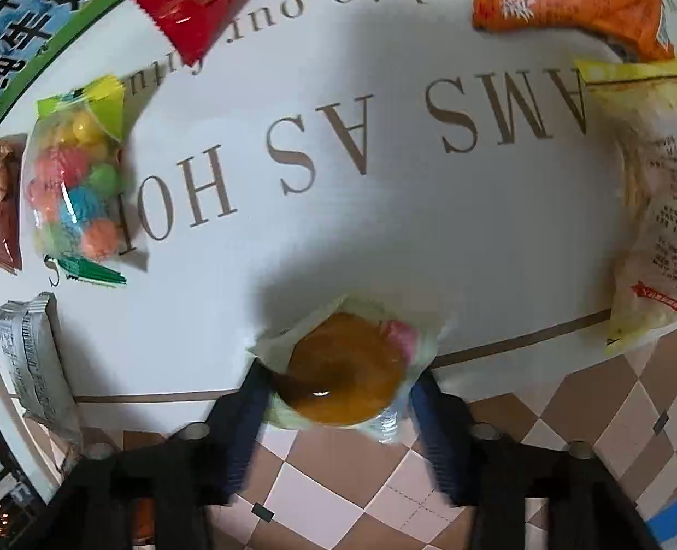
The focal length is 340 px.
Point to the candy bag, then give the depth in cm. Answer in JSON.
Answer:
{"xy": [76, 177], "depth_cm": 11.7}

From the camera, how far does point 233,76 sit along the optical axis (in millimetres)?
120

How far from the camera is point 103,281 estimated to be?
5.53 inches

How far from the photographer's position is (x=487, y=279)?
0.397 ft

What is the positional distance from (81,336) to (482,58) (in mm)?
255

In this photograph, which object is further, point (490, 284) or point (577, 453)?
point (490, 284)

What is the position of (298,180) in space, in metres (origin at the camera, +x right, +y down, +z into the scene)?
(-0.015, -0.036, 0.125)

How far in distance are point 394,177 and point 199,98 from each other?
9.1 centimetres

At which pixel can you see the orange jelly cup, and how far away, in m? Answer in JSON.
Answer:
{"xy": [341, 373], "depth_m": 0.103}

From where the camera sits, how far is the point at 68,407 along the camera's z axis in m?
0.170

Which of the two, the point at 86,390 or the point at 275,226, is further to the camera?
the point at 86,390

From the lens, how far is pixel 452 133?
0.368 feet

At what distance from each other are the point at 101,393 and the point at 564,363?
0.853 ft

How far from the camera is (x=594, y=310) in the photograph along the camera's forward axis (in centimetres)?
11.5

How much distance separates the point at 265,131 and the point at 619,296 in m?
0.164

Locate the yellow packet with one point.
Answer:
(669, 203)

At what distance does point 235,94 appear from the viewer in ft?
0.398

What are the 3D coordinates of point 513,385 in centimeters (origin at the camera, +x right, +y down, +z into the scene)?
(7.7, 4.8, 12.8)

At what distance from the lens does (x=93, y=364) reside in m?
0.166

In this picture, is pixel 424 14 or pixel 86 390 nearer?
pixel 424 14
